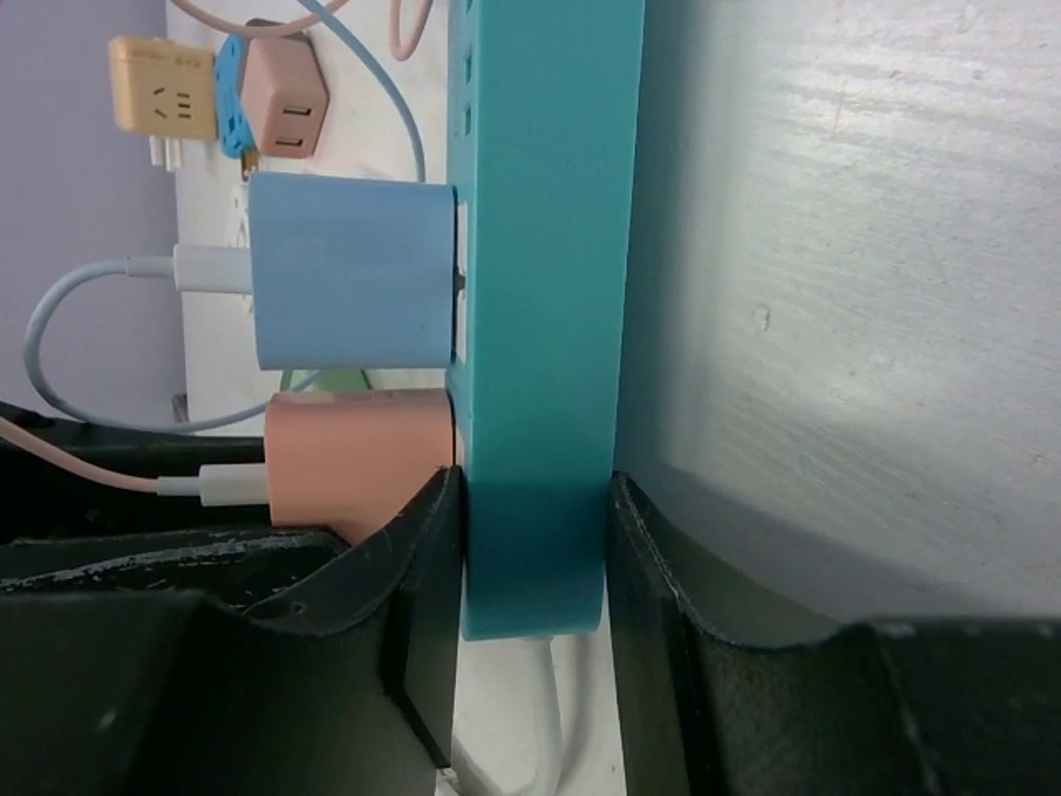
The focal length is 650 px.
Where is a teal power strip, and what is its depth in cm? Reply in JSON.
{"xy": [542, 70], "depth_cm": 11.6}
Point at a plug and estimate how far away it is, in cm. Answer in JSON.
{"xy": [159, 75], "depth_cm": 41.8}
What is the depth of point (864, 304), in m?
0.111
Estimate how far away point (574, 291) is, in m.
0.126
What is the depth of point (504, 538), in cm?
13.6
